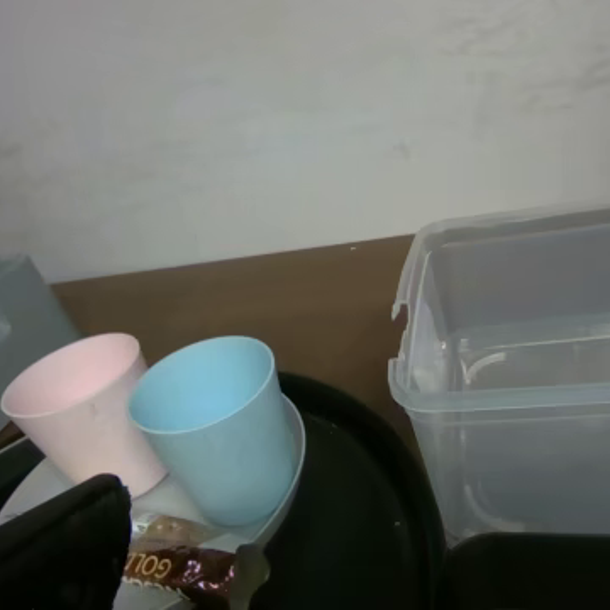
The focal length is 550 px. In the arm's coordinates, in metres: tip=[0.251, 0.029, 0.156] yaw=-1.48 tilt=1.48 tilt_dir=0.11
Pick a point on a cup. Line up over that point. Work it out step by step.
Cup: at (207, 404)
Going straight down, the gripper lands: below the picture
Offset right in the picture ≈ -0.129 m
Offset up in the picture ≈ 0.183 m
Picture right, in the arm's axes = (cos(yaw), sin(yaw)) = (cos(-1.48), sin(-1.48)) = (0.091, -0.996)
Picture up, in the arm's axes = (-sin(yaw), cos(yaw)) = (0.996, 0.091)
Move = offset right × picture right + offset up × picture up = -0.129 × (0.091, -0.996) + 0.183 × (0.996, 0.091) = (0.171, 0.145) m
Goal = tip + move = (0.251, 0.029) + (0.171, 0.145) = (0.422, 0.174) m
Length of the move = √(0.171² + 0.145²) = 0.224 m
Lined up before the move (within 0.02 m)? 0.224 ≥ 0.02, so no
